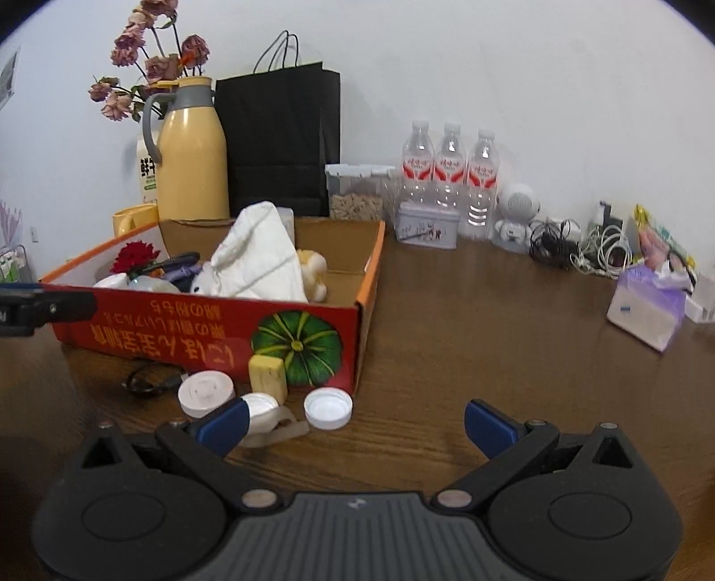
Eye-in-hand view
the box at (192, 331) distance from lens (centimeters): 21
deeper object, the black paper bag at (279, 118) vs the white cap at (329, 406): black paper bag
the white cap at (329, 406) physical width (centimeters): 3
